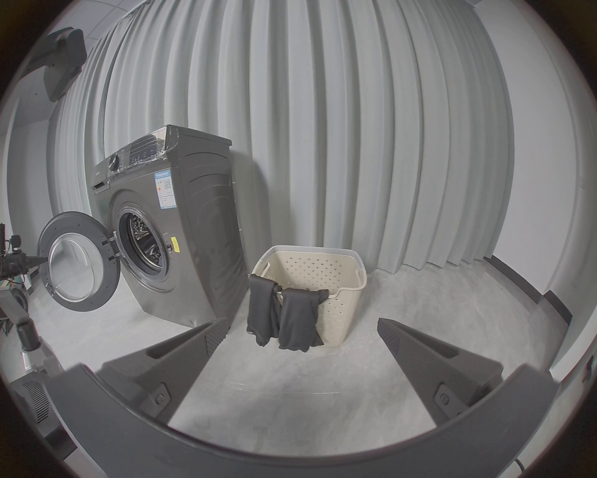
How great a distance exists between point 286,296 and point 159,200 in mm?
497

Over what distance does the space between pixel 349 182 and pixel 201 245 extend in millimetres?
761

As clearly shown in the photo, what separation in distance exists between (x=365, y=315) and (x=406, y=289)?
15.21 inches

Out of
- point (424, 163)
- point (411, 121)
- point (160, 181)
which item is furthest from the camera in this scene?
point (424, 163)

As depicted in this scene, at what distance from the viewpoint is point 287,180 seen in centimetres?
89.8

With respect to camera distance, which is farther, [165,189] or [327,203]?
[327,203]

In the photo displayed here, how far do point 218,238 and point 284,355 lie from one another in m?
0.559

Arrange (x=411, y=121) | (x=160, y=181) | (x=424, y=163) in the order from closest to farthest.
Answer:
(x=160, y=181) < (x=411, y=121) < (x=424, y=163)

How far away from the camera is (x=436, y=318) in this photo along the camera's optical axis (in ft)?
2.120

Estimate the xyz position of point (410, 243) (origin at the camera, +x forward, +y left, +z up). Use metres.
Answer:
(1.027, -0.805, -0.042)

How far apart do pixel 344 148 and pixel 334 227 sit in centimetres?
44.8

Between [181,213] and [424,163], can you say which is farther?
[424,163]

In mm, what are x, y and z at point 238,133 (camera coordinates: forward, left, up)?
(750, 327, 569)

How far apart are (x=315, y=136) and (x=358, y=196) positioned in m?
0.417

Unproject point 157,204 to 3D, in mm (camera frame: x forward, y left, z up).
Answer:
(398, 440, 104)

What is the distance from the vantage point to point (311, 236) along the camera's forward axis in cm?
95.5

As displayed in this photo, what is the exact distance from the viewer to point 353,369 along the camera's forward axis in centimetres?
50.2

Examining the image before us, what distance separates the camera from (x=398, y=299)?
830 mm

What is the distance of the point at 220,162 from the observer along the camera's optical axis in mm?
615

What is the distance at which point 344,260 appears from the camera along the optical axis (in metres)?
0.686

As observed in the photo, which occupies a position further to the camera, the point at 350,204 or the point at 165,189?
the point at 350,204

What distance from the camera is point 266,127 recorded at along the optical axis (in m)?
0.710

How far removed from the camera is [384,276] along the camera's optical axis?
1038 mm
